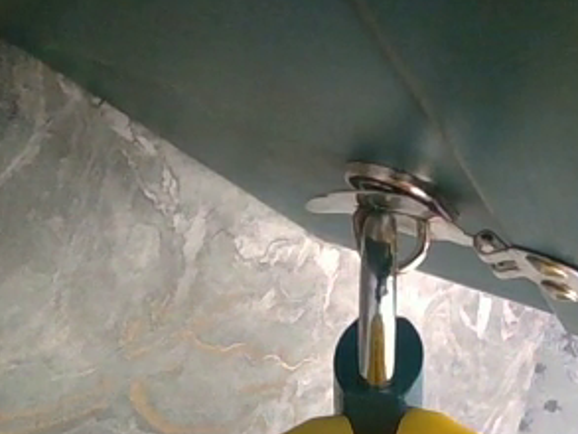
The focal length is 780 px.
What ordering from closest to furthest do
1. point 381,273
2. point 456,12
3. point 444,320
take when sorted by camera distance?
1. point 456,12
2. point 381,273
3. point 444,320

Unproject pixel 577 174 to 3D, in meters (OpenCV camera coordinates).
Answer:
(0.025, -0.004, 0.065)

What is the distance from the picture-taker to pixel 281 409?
0.193 m

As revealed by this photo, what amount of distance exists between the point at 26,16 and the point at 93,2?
13 mm

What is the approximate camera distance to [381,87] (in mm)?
62

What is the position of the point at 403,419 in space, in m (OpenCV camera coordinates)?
(0.013, 0.022, 0.087)

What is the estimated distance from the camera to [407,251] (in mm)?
98

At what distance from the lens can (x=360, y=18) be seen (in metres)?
0.052

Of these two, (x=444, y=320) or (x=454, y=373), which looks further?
(x=454, y=373)

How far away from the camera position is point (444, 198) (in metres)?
0.086

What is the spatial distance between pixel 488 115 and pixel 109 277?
0.255ft

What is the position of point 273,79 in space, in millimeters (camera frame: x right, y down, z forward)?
(-1, -12, 69)

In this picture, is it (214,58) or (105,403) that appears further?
(105,403)

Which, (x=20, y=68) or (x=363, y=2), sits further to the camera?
(x=20, y=68)

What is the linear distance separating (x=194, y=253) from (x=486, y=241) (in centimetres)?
6.2

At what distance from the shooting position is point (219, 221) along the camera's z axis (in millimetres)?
145

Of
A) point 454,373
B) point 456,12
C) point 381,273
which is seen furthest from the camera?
point 454,373

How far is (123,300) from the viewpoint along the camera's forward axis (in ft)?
0.417

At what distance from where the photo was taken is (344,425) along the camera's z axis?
0.086 meters

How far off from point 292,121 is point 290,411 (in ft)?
0.435

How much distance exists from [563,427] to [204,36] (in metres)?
0.656

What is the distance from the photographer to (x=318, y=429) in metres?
0.087

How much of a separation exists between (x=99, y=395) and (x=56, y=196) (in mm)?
38
